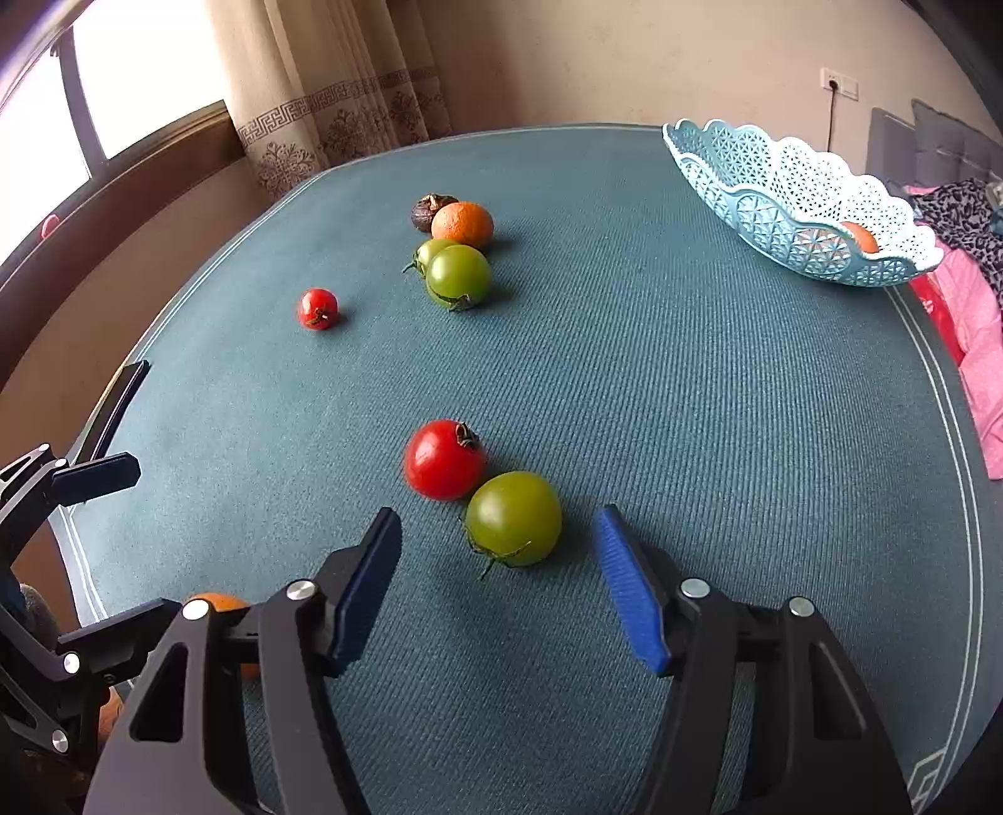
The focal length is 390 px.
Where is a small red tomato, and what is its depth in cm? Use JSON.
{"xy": [444, 456], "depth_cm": 12.6}
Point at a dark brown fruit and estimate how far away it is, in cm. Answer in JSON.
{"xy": [433, 202], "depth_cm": 25.8}
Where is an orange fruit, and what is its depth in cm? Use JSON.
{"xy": [464, 222], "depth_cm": 21.5}
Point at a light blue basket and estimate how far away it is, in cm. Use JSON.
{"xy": [785, 196], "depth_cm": 21.7}
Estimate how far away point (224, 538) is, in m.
0.149
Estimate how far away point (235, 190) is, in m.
0.560
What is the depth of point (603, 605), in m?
0.107
